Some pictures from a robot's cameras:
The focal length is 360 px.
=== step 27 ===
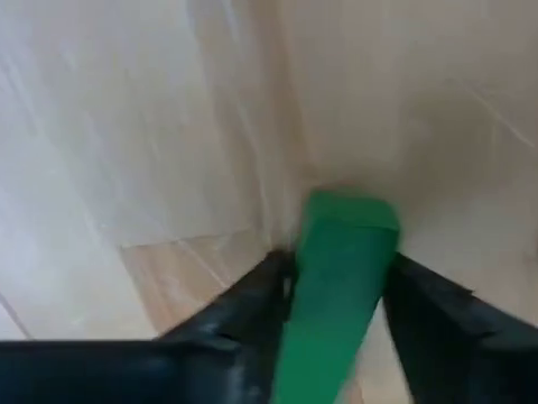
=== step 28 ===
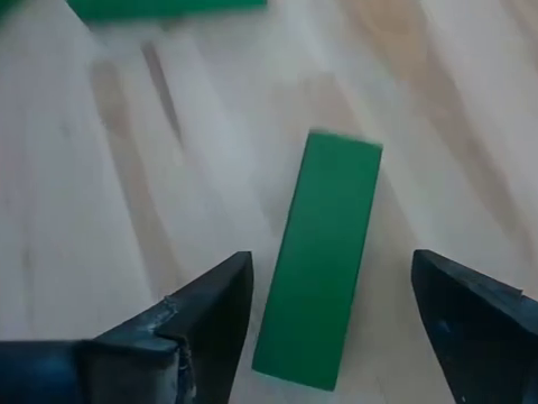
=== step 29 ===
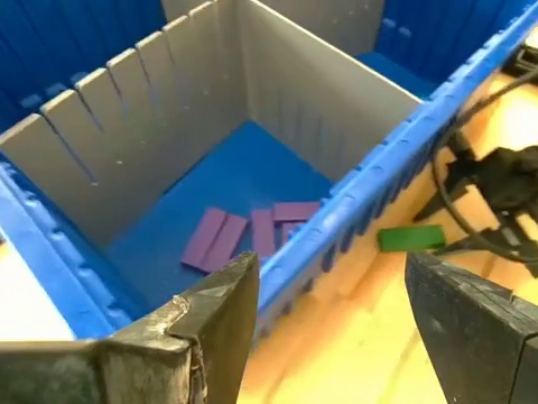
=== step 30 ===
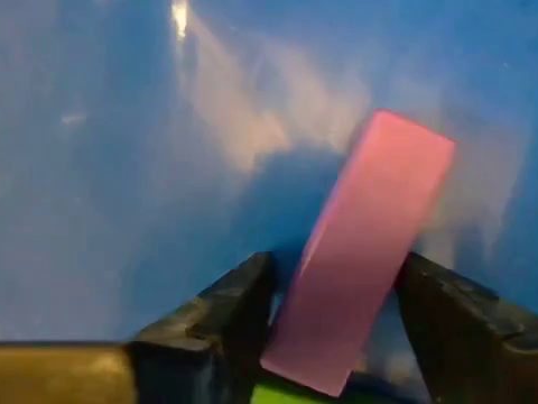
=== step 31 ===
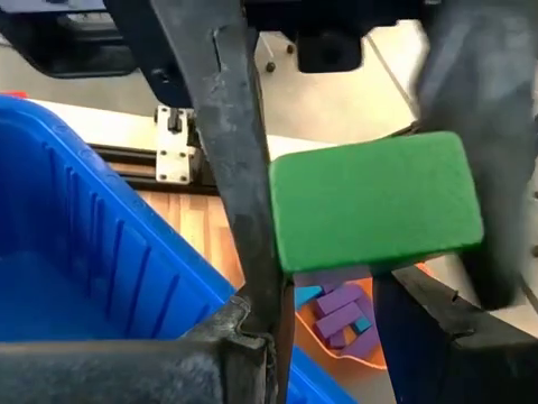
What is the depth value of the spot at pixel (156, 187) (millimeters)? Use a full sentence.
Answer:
In camera coordinates, the spot at pixel (156, 187) has a depth of 595 mm.
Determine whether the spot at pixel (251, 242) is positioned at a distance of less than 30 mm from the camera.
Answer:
Nope
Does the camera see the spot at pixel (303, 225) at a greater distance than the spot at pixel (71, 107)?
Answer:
Nope
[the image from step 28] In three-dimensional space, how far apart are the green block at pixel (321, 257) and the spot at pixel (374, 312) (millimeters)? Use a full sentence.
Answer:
Measured in 3D, the distance from the green block at pixel (321, 257) to the spot at pixel (374, 312) is 27 mm.
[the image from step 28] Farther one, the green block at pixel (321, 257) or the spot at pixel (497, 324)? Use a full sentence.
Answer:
Of the green block at pixel (321, 257) and the spot at pixel (497, 324), the one sitting further away is the green block at pixel (321, 257).
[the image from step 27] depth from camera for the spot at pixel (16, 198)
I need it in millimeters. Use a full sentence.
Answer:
The distance between the lens and the spot at pixel (16, 198) is 99 mm.
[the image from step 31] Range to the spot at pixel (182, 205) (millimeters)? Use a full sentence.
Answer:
The image puts the spot at pixel (182, 205) at a depth of 594 mm.
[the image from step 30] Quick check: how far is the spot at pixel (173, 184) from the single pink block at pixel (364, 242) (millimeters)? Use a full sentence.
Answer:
The distance from the spot at pixel (173, 184) to the single pink block at pixel (364, 242) is 57 mm.
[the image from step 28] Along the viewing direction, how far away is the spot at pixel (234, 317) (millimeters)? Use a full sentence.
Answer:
The image puts the spot at pixel (234, 317) at a depth of 82 mm.
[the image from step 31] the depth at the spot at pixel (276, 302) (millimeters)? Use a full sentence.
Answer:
The camera is separated from the spot at pixel (276, 302) by 71 mm.
